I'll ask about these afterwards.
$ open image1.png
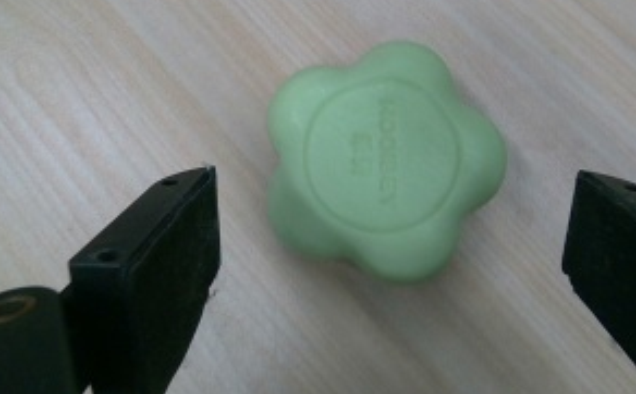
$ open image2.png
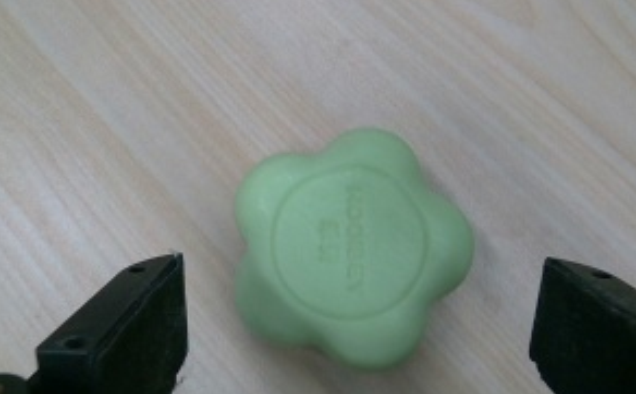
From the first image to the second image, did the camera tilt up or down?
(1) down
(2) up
2
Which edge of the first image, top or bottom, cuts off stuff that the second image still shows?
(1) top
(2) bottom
1
